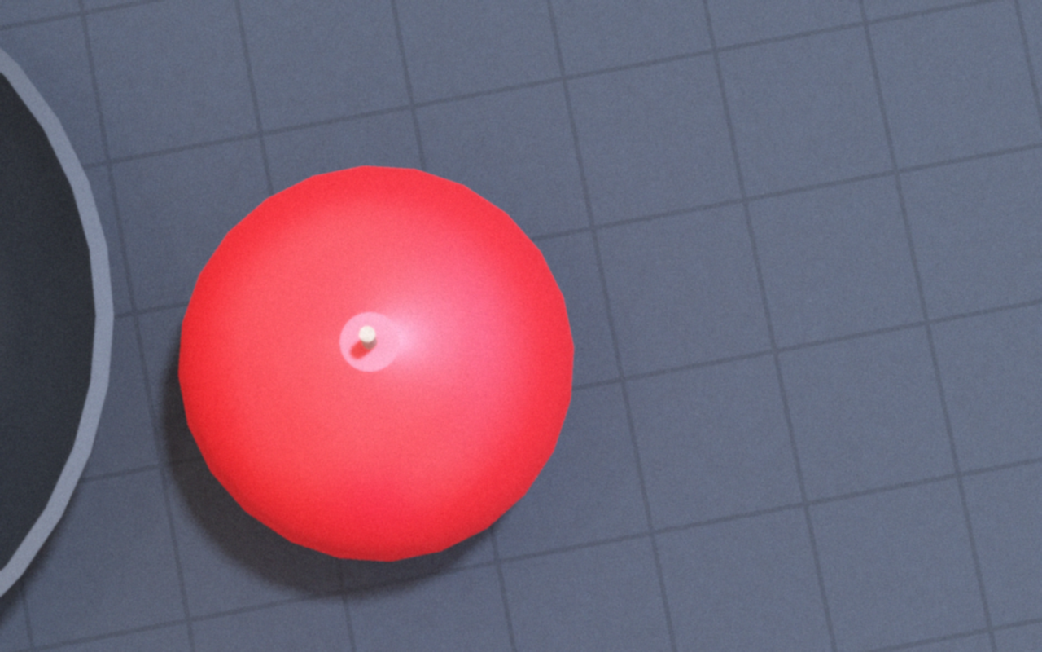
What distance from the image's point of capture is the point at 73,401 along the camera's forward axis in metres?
0.516

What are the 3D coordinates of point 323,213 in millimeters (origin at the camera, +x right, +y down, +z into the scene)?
(-32, -18, 495)

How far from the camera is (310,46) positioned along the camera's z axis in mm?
554

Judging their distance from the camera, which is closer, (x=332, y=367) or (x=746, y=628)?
(x=332, y=367)

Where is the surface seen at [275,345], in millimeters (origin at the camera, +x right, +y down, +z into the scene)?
(-39, 3, 487)

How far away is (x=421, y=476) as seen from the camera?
0.489 m

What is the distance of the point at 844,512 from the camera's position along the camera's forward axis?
1.785ft

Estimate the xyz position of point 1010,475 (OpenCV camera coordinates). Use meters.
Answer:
(0.088, 0.027, 0.545)

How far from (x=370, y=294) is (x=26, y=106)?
0.075 metres

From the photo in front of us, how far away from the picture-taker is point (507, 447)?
0.495m

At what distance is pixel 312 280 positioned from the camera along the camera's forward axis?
0.488m

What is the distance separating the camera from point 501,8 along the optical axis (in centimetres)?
55.5

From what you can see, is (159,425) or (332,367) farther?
(159,425)

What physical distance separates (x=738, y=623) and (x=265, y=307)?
0.362ft

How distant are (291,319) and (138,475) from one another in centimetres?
7.1

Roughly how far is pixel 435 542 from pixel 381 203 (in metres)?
0.057

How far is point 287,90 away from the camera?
553 mm

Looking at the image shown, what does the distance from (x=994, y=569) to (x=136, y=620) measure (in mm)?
154

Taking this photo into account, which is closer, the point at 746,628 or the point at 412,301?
the point at 412,301

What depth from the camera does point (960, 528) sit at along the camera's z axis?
1.784 feet
